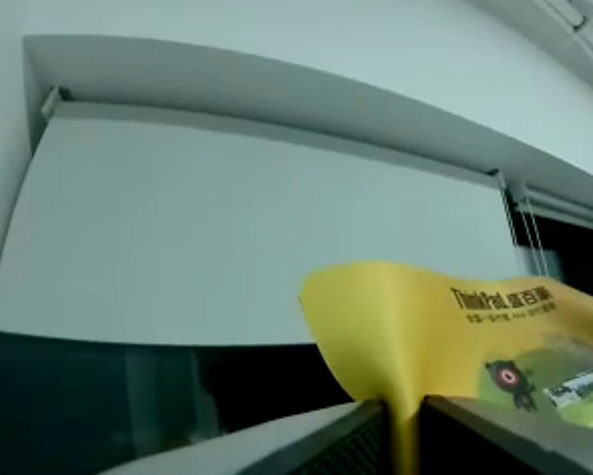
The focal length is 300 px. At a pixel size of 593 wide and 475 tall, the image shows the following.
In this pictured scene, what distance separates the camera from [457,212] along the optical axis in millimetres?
757

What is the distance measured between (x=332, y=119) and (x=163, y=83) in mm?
392

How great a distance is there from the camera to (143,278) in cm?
54.8

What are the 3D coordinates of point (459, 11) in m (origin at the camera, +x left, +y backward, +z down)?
(-0.632, -1.029, -1.015)

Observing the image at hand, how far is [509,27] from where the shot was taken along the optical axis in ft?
3.892

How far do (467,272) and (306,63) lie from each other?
0.632 metres

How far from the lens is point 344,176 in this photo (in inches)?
28.23

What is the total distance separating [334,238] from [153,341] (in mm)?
395

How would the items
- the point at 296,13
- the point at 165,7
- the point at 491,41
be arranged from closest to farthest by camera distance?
the point at 165,7 → the point at 296,13 → the point at 491,41

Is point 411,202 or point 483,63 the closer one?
point 411,202

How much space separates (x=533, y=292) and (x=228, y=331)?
492mm

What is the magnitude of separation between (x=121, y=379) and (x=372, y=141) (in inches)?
29.83

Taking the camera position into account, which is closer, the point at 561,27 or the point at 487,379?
the point at 487,379

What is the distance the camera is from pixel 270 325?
0.560 m

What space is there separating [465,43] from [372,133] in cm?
60.4

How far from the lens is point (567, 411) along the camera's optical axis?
107mm

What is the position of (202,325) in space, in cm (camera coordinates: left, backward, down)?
(17.0, -53.9, 15.0)

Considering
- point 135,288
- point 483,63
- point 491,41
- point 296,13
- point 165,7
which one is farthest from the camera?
point 491,41

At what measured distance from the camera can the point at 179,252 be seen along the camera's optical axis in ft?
1.896

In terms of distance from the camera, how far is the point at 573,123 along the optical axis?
3.098 ft

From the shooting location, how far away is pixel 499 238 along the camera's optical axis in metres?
0.763

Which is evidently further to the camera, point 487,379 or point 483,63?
point 483,63

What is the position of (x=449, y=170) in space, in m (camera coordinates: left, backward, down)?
(-0.442, -0.813, -0.209)
